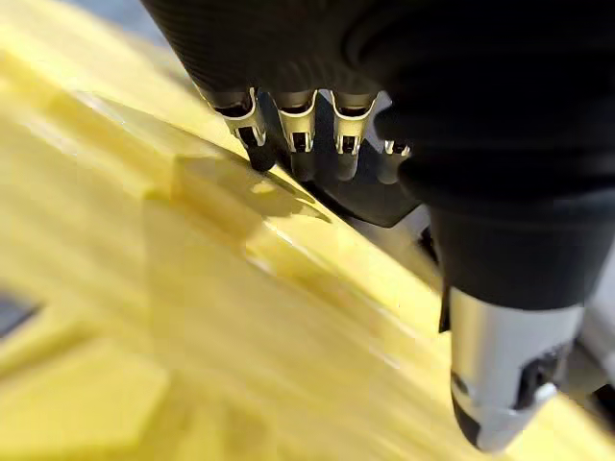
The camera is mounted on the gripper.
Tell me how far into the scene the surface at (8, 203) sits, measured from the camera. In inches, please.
3.8

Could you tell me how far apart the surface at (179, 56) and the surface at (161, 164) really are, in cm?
3.1

